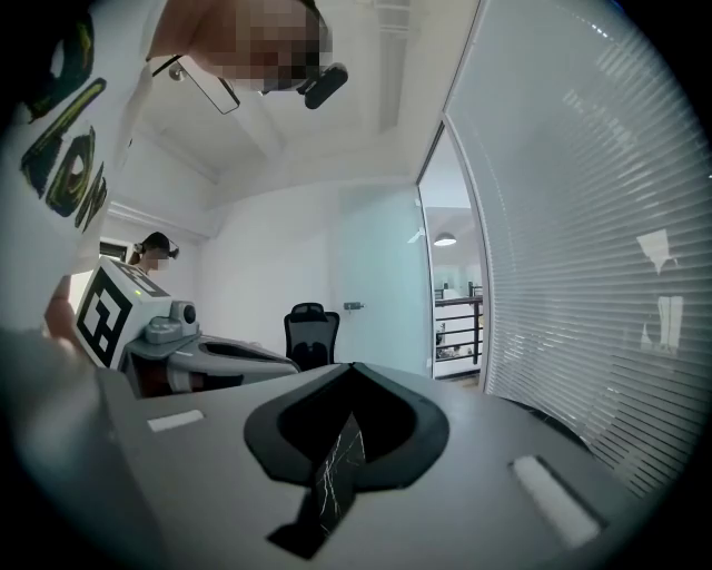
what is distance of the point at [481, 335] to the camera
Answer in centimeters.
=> 183.4 cm.
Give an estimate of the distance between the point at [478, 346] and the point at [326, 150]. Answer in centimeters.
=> 334.1 cm or so.
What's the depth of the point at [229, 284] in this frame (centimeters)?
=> Approximately 187.8 cm.
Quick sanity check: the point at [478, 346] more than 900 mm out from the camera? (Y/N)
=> Y
